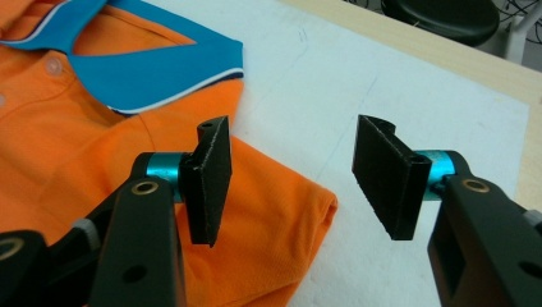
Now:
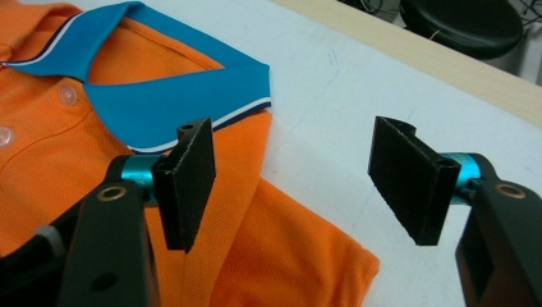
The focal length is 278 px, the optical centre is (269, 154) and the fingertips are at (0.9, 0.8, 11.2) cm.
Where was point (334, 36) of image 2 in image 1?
[304, 17]
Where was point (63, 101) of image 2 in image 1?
[49, 72]
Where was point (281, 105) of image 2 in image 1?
[253, 76]
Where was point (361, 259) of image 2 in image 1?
[318, 194]
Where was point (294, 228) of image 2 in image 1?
[261, 175]
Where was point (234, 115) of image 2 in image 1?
[207, 83]
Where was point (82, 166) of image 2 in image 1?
[67, 127]
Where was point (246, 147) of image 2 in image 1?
[217, 108]
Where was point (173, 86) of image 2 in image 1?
[150, 59]
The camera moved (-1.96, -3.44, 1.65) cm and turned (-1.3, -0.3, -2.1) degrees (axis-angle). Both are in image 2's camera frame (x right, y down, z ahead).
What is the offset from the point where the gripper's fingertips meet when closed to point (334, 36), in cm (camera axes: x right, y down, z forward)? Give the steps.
Match in image 1: (304, 17)
Lens distortion: small
Without the rotation = (304, 17) rotated by (1.3, 0.3, 2.1) degrees = (311, 10)
Disparity in y = 10 - 36 = -26 px
Pixels from centre = 10 - 154 = -144 px
Depth = (focal length · move down - pixels from centre · move ahead) / disparity = (278 · (-3.44) - (-144) · 1.65) / (-26) = (-956.32 - (-237.6)) / (-26) = -718.72 / (-26) = 27.6 cm
Right of the camera = (x - centre x) · depth / focal length = (334 - 269) · 27.6 / 278 = 6.5 cm
Down from the camera = (y - centre y) · depth / focal length = (36 - 154) · 27.6 / 278 = -11.7 cm
From the fingertips = (right, down, depth) - fingertips = (6.5, -11.7, 27.6) - (0.9, 0.8, 11.2) = (5.6, -12.5, 16.4) cm
If I closed now, would that point be between the fingertips? no
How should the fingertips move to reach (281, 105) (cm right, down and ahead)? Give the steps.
Match in image 1: (253, 76)
Lens distortion: small
Without the rotation = (253, 76) rotated by (1.3, 0.3, 2.1) degrees = (257, 69)
Disparity in y = 69 - 105 = -36 px
Pixels from centre = 69 - 154 = -85 px
Depth = (focal length · move down - pixels from centre · move ahead) / disparity = (278 · (-3.44) - (-85) · 1.65) / (-36) = (-956.32 - (-140.25)) / (-36) = -816.07 / (-36) = 22.7 cm
Right of the camera = (x - centre x) · depth / focal length = (281 - 269) · 22.7 / 278 = 1.0 cm
Down from the camera = (y - centre y) · depth / focal length = (105 - 154) · 22.7 / 278 = -4.0 cm
From the fingertips = (right, down, depth) - fingertips = (1.0, -4.0, 22.7) - (0.9, 0.8, 11.2) = (0.1, -4.8, 11.5) cm
If I closed now, would that point be between the fingertips? no
